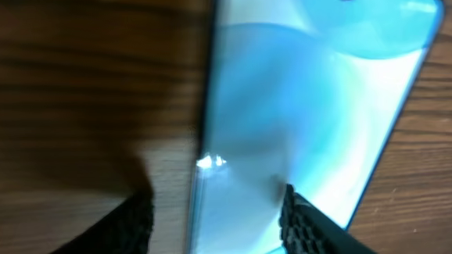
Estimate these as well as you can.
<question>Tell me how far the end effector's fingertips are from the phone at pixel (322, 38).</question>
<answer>6.8 cm</answer>
